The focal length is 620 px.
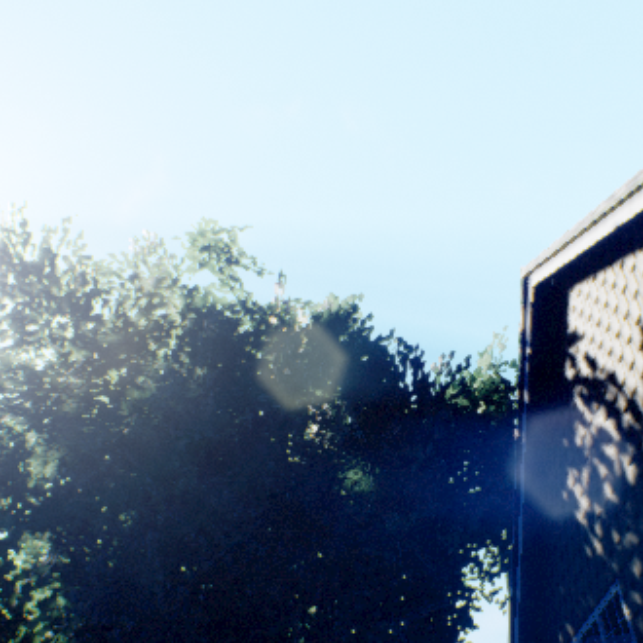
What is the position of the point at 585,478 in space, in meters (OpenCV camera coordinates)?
(3.79, 2.24, 8.28)

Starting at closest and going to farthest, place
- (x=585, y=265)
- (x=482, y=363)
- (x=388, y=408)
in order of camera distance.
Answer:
1. (x=585, y=265)
2. (x=388, y=408)
3. (x=482, y=363)

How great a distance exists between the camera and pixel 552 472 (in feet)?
31.8

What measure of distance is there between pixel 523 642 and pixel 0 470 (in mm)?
19550

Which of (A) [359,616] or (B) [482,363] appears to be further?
(B) [482,363]

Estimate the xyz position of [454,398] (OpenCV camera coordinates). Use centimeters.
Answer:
(615, 356, 2764)

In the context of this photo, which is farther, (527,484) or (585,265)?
(527,484)

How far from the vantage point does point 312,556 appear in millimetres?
25842

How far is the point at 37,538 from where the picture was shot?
22167 millimetres

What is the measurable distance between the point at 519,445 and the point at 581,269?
3.20 m

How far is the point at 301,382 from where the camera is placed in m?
27.4

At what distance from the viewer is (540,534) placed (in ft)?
33.4

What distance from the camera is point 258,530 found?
2441cm

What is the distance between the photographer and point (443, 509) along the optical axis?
25.2 m

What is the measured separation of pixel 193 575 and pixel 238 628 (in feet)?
10.6

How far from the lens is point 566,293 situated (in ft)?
30.6

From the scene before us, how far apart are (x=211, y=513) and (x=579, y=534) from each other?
763 inches

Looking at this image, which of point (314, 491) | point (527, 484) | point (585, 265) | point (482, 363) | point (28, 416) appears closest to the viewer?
point (585, 265)

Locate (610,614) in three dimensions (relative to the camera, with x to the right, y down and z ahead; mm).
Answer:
(5252, 5325, 10100)

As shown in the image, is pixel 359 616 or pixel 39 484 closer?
pixel 39 484

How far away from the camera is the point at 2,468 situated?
2287 centimetres

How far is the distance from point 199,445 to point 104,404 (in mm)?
3993

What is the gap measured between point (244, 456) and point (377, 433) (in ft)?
24.8
